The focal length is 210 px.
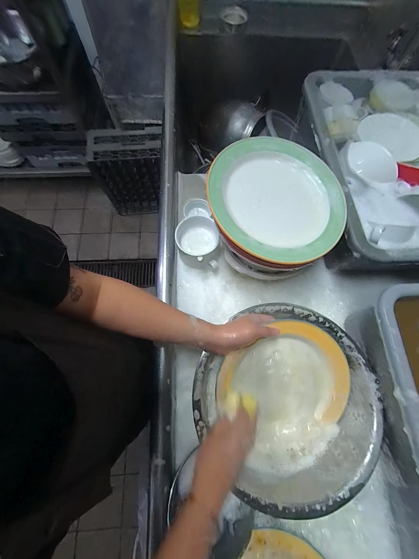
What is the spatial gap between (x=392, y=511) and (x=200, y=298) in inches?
20.18

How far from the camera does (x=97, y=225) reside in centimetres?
144.8

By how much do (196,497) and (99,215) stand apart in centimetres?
159.3

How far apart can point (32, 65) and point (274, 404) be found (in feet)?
5.488

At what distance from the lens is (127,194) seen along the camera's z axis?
133.4 cm

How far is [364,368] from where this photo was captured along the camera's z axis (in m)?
0.393

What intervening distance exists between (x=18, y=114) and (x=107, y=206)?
57.8cm

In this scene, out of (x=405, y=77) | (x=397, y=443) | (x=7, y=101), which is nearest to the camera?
(x=397, y=443)

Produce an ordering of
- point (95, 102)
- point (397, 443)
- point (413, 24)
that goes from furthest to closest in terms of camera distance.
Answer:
point (95, 102) → point (413, 24) → point (397, 443)

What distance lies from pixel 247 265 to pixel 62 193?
5.045ft

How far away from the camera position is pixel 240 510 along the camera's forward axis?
0.369 meters

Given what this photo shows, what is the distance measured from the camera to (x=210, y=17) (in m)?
0.856

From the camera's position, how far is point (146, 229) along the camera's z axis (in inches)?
56.91

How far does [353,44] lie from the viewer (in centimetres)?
81.2

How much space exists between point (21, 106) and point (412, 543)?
1823mm

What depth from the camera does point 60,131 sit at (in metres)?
1.080

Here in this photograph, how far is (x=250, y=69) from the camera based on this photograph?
1.024 meters

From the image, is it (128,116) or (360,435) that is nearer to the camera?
(360,435)

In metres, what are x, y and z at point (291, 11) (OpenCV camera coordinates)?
(0.277, -0.909, 0.711)

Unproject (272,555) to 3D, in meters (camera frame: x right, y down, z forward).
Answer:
(0.108, 0.468, 0.355)

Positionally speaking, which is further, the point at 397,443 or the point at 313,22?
the point at 313,22

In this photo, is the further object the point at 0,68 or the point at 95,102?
the point at 95,102

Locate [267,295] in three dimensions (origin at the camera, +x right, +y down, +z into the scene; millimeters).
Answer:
(145, 39, 521)
